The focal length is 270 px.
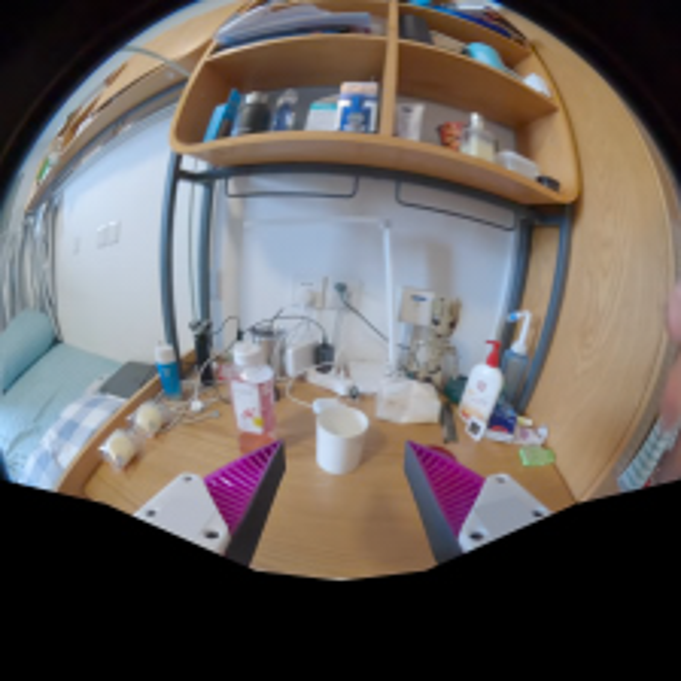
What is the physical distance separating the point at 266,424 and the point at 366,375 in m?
0.34

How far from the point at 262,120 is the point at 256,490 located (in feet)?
1.70

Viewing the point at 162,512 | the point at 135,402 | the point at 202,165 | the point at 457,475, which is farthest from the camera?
the point at 202,165

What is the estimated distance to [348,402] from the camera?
575 millimetres

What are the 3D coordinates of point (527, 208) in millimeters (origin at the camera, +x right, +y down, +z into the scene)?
(424, -299, 434)

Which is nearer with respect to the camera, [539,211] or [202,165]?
[539,211]

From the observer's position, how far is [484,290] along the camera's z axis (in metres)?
0.64

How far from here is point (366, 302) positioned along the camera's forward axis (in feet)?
2.21

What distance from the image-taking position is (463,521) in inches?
2.74

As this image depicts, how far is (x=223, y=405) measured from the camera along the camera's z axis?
0.52 metres

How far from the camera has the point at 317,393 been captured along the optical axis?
60.1 centimetres

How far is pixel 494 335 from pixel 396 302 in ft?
1.04

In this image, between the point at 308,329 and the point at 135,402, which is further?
the point at 308,329

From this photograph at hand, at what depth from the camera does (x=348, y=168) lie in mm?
448

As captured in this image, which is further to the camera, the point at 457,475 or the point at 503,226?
the point at 503,226

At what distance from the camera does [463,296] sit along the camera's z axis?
25.68 inches

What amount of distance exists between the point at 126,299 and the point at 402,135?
97.2 centimetres

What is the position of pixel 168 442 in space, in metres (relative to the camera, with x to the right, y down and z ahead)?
(-0.320, 0.190, 0.387)

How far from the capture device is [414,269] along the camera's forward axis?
2.093 ft

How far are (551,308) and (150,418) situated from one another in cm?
84.5

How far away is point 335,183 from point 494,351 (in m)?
0.53

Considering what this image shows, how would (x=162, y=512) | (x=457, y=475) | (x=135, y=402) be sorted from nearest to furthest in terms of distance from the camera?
(x=162, y=512), (x=457, y=475), (x=135, y=402)

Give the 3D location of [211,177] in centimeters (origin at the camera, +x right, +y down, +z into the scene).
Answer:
(-29.4, -36.5, 46.3)
